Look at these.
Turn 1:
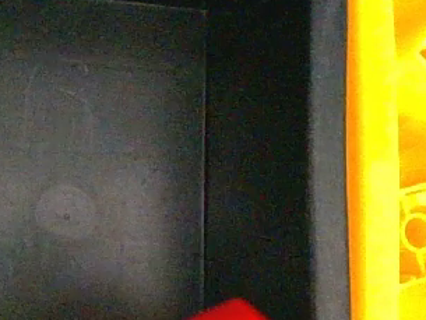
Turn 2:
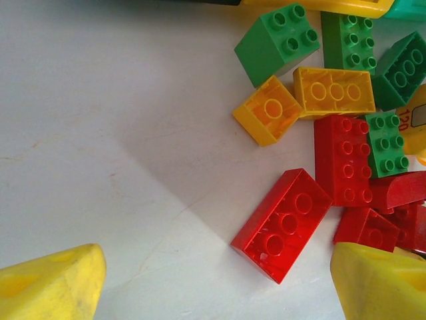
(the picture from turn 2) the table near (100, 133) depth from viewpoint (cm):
15
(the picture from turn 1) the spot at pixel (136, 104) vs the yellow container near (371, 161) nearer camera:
yellow container near (371, 161)
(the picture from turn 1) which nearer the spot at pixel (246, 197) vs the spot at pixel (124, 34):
spot at pixel (246, 197)
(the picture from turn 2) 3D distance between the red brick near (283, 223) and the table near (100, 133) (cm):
12
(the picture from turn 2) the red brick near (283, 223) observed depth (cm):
16
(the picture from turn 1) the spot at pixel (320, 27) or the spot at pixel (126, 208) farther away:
spot at pixel (126, 208)
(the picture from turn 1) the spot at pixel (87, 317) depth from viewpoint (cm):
18
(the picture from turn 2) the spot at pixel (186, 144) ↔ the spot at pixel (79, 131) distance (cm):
6
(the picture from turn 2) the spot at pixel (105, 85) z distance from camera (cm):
15
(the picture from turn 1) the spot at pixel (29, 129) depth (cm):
18
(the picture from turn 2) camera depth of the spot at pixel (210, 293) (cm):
16
